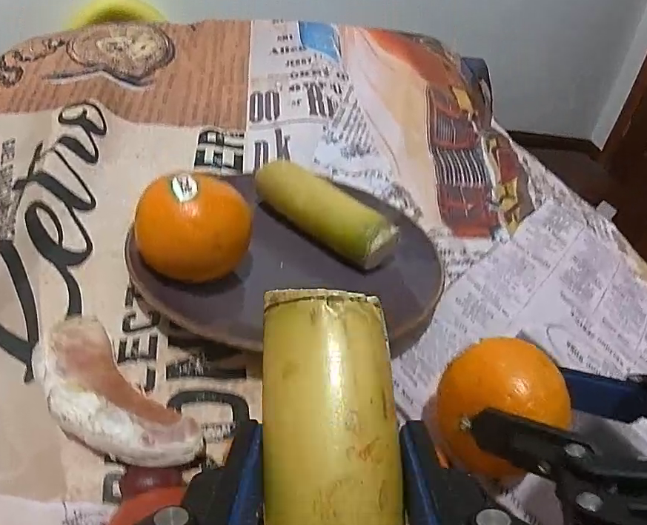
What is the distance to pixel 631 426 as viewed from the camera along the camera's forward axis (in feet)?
0.741

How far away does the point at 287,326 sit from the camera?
108mm

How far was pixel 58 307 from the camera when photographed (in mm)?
228

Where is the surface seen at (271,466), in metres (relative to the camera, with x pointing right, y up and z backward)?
(-0.012, -0.047, -0.097)

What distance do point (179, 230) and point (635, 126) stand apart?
2.191 meters

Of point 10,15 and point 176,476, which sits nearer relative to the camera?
point 176,476

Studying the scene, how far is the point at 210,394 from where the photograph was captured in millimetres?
207

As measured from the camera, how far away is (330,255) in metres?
0.295

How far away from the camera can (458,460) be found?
181mm

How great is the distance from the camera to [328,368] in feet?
0.331

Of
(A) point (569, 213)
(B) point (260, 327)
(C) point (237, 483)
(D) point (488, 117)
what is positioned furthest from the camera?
(D) point (488, 117)

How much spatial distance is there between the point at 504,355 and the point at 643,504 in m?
0.094

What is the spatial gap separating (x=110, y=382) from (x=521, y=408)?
0.590ft

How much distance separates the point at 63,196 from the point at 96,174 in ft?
0.138

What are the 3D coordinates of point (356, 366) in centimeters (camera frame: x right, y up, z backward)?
(0.7, -2.4, -10.3)

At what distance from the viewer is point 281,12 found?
117.8cm

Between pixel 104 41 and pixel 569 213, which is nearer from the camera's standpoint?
pixel 569 213

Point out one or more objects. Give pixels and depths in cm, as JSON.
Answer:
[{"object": "sticker", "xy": [185, 188], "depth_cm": 22.2}, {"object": "large orange", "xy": [505, 403], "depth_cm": 16.7}, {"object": "dark plate", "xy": [409, 285], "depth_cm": 27.1}, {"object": "peeled citrus segment", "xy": [113, 400], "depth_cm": 17.6}, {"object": "bench", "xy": [579, 255], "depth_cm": 34.1}]
